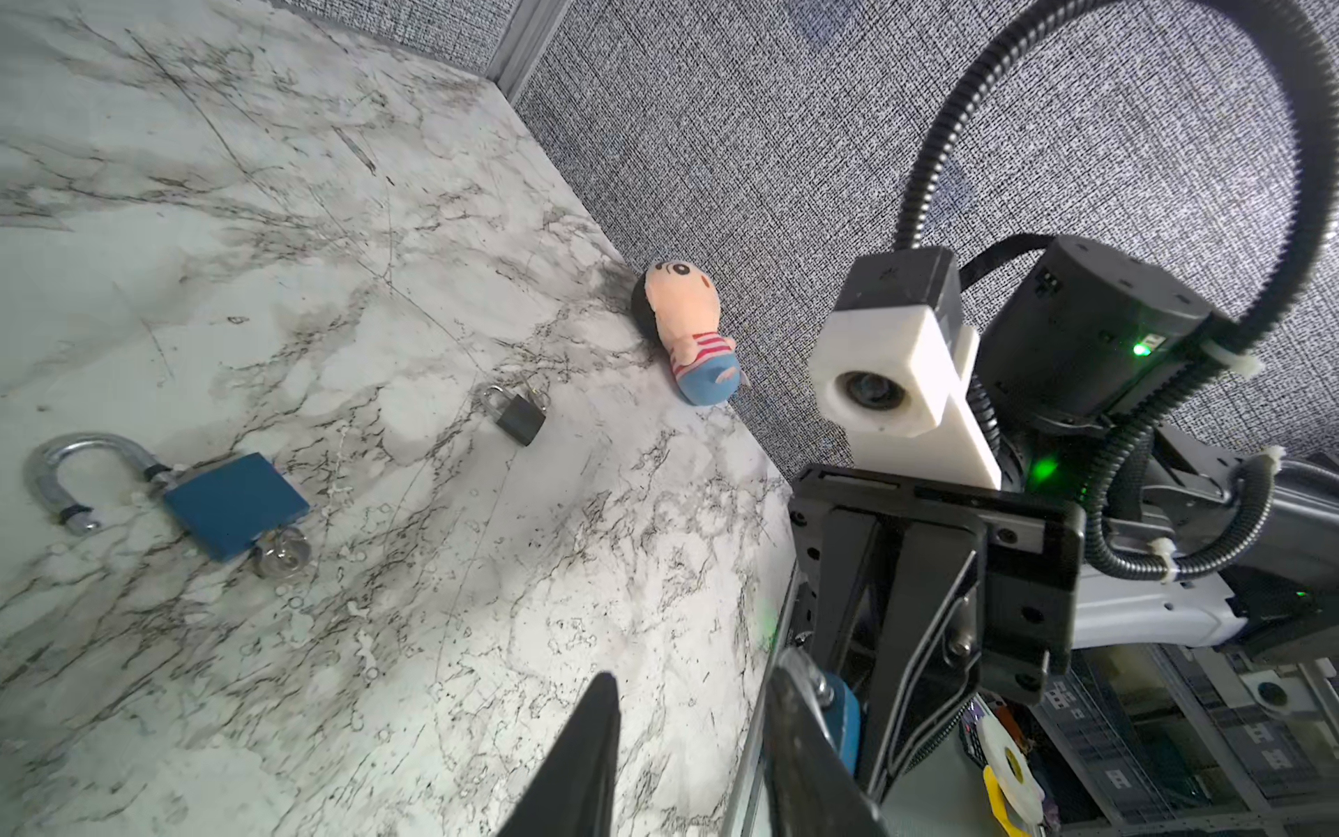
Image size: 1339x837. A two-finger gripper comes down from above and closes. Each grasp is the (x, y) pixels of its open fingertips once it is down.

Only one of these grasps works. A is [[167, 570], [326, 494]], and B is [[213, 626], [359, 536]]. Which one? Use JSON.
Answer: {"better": "A", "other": "slips"}

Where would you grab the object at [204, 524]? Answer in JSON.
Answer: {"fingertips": [[162, 558], [308, 479]]}

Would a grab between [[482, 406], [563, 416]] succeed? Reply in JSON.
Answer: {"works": false, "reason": "slips"}

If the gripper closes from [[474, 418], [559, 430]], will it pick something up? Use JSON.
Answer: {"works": true}

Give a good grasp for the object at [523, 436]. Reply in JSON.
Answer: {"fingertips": [[478, 410], [554, 426]]}

